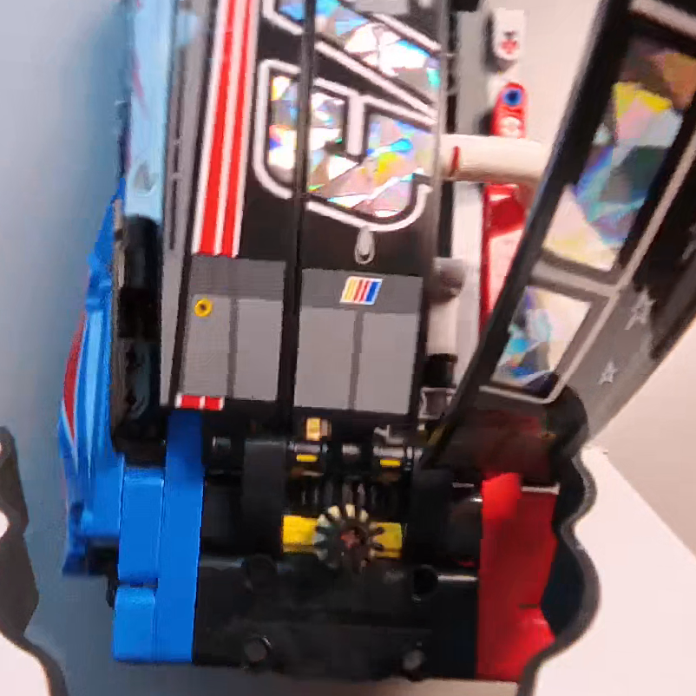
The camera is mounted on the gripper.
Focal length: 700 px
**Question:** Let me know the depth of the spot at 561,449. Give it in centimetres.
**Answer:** 11.9 cm

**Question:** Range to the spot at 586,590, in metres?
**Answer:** 0.091 m

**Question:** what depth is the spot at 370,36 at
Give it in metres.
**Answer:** 0.139 m

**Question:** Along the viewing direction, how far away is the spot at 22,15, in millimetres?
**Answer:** 210 mm

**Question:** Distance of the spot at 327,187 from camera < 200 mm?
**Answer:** yes

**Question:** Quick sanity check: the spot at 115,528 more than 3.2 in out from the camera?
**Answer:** yes

